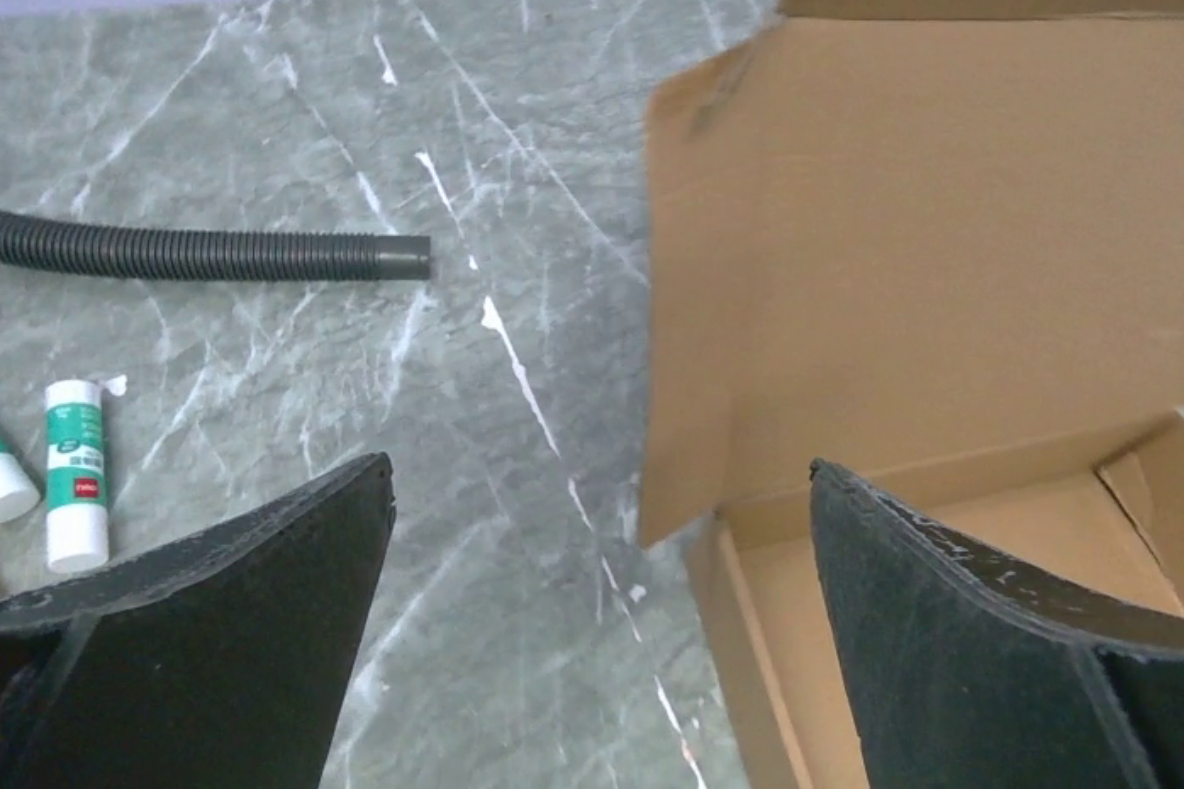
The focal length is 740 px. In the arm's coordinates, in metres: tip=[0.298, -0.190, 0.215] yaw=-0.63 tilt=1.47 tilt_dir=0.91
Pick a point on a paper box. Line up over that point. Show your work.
Paper box: at (1003, 219)
Going straight down, the gripper lands at: (517, 673)
Offset right in the picture ~ 0.149 m
Offset up in the picture ~ 0.128 m
Picture right, in the arm's axes = (cos(yaw), sin(yaw)) = (cos(-0.63), sin(-0.63)) = (0.808, -0.589)
Picture up, in the arm's axes = (-sin(yaw), cos(yaw)) = (0.589, 0.808)
Move = offset right * picture right + offset up * picture up = 0.149 * (0.808, -0.589) + 0.128 * (0.589, 0.808) = (0.196, 0.016) m
New position = tip + move = (0.298, -0.190) + (0.196, 0.016) = (0.494, -0.174) m
Length of the move = sqrt(0.196**2 + 0.016**2) = 0.197 m
Lined up already (within 0.02 m)? 0.197 >= 0.02, so no
